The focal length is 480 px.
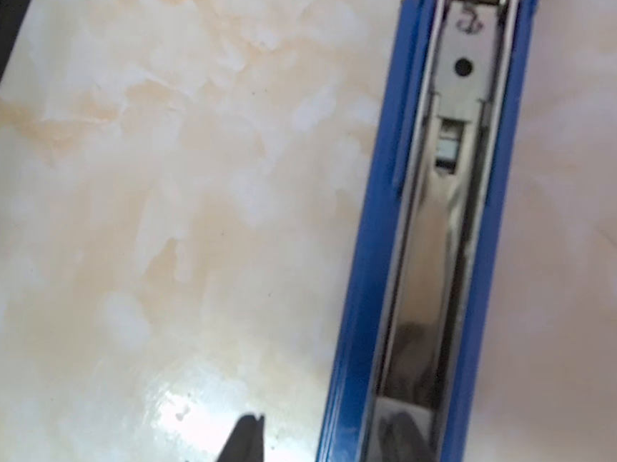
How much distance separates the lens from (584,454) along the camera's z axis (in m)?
0.124

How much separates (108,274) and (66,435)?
0.048 m

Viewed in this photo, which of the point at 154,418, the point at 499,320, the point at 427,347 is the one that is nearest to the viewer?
the point at 427,347

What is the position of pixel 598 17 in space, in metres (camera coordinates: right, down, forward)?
(0.072, -0.049, 0.111)

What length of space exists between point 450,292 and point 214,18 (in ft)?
0.306

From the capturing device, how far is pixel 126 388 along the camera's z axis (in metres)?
0.148

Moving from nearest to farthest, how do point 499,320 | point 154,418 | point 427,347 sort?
point 427,347
point 499,320
point 154,418

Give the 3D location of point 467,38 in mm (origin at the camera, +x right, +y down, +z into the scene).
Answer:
(34, -38, 96)

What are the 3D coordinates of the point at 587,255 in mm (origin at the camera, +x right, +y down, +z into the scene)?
(69, 5, 118)

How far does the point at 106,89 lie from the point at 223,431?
0.322 ft

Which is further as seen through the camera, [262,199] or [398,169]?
[262,199]

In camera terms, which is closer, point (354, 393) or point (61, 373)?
point (354, 393)

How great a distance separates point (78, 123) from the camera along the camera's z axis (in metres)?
0.143

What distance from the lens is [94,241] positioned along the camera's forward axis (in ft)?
0.477

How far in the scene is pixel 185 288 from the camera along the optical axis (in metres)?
0.141

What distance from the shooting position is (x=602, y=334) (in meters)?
0.120

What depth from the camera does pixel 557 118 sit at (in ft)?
0.381

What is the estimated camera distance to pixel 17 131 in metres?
0.147

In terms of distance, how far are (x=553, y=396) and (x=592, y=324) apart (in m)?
0.019

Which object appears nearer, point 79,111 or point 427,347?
point 427,347

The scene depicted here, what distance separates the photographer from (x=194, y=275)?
0.140 metres

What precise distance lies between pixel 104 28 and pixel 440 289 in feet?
0.383

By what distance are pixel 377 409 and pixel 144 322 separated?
7.5 cm
